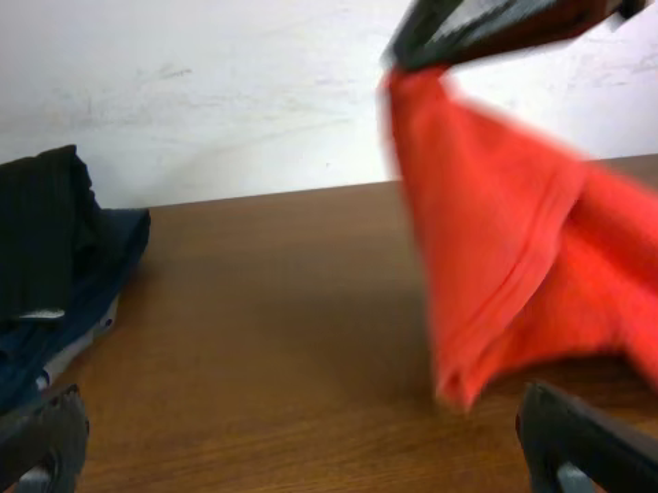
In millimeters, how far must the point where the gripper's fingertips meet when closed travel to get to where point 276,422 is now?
216

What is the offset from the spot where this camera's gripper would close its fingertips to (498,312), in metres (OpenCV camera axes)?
(0.094, 0.001, 0.141)

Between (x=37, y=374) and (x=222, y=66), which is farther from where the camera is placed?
(x=222, y=66)

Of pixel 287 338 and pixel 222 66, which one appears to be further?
pixel 222 66

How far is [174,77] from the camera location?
1.718 ft

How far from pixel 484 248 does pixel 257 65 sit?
410mm

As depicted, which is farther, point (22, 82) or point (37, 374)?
point (22, 82)

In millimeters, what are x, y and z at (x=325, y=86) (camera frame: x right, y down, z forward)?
(-5, -203, 567)

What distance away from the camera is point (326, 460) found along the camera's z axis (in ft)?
0.880

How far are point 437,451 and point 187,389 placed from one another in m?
0.176

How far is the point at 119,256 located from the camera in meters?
0.401

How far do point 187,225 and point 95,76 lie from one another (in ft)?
0.666

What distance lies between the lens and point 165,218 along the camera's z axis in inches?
22.25

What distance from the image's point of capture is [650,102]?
67.8 centimetres

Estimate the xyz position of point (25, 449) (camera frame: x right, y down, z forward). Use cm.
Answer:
(-5.1, 3.5, 7.2)

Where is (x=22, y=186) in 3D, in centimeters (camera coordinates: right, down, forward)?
(-29.0, -5.7, 40.3)

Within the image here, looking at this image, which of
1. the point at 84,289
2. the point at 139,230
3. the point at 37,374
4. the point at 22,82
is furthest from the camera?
the point at 22,82

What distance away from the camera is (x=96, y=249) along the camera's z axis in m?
0.381

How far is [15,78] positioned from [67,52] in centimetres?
6.9

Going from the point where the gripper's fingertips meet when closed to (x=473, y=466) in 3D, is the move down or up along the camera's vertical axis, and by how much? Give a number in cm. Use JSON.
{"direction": "down", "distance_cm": 9.6}

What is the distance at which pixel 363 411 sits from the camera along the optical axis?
0.300m

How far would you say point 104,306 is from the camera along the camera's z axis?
0.373 meters

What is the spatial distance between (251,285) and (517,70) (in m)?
0.465

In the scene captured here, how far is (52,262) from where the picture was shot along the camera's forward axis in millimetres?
336

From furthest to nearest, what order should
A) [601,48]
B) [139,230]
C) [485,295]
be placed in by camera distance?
[601,48] > [139,230] > [485,295]

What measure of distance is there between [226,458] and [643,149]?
766mm

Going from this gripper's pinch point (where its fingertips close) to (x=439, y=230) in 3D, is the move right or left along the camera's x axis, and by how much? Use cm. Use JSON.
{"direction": "right", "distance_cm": 6.5}
